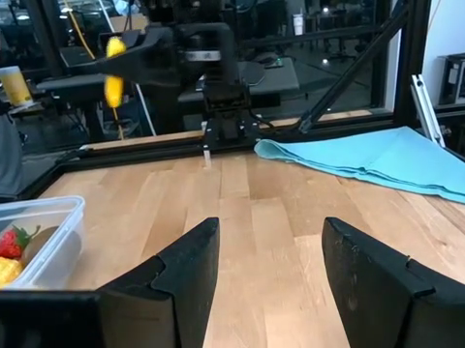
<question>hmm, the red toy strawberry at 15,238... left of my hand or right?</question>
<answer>Left</answer>
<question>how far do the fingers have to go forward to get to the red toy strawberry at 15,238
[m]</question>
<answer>0.212 m</answer>
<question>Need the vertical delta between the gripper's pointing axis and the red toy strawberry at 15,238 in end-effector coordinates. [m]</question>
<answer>Down 0.132 m</answer>
